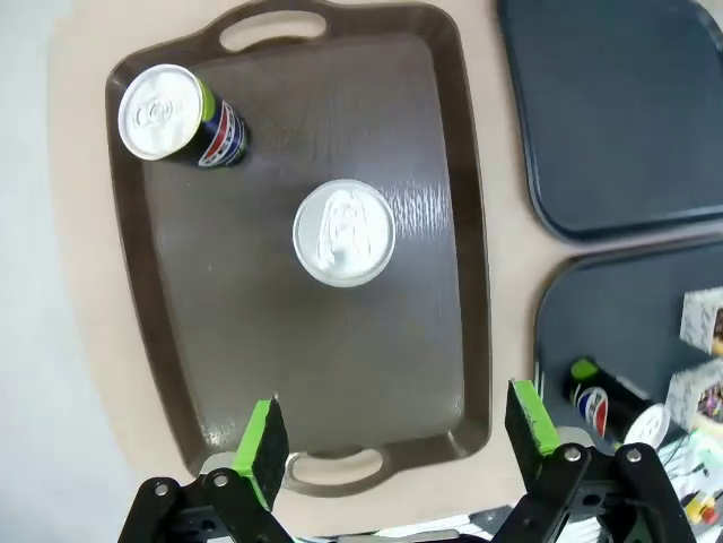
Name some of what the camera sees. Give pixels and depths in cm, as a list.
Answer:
- Pepsi roundel (223, 129): 22.2 cm

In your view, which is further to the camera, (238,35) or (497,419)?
(497,419)

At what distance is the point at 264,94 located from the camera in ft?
0.962

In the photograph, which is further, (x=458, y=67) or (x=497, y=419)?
(x=497, y=419)

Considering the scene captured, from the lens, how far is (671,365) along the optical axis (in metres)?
0.376

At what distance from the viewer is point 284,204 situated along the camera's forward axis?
0.312 meters

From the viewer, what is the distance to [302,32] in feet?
0.928

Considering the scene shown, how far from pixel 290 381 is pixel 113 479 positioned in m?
0.263

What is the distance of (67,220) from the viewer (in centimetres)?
30.4

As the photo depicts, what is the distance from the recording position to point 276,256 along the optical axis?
0.320 meters

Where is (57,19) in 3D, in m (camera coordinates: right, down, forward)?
(-0.298, -0.251, 0.259)

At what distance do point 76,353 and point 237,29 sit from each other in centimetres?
33.3

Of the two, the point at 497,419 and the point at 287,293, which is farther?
the point at 497,419

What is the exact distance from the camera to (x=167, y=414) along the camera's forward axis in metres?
0.320

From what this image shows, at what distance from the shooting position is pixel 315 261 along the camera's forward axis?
20.5 cm

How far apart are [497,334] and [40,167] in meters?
0.454

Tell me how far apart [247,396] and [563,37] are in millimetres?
432

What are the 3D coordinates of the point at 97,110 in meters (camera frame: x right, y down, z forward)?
(-0.231, -0.146, 0.285)
